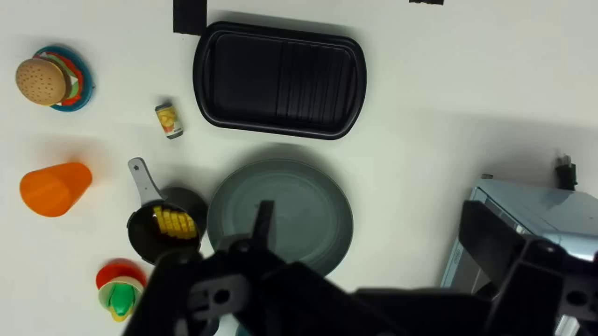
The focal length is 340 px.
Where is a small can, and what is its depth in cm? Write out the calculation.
Pixel: (165, 110)
Edge pixels: (162, 104), (176, 137)
Apparent size = sqrt((176 - 162)**2 + (137 - 104)**2) = 36 px
True size ~ 5.4 cm
Distance = focal length * true size / apparent size = 340 * 5.4 / 36 = 51.0 cm
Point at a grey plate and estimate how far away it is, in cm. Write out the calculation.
Pixel: (312, 231)
Edge pixels: (214, 195), (353, 228)
Apparent size = sqrt((353 - 214)**2 + (228 - 195)**2) = 143 px
True size ~ 23.7 cm
Distance = focal length * true size / apparent size = 340 * 23.7 / 143 = 56.3 cm
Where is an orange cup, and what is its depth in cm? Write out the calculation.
Pixel: (53, 187)
Edge pixels: (51, 166), (64, 213)
Apparent size = sqrt((64 - 51)**2 + (213 - 166)**2) = 49 px
True size ~ 7.7 cm
Distance = focal length * true size / apparent size = 340 * 7.7 / 49 = 53.4 cm
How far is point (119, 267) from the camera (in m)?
0.653
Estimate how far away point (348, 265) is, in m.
0.647
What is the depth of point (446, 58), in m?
0.515
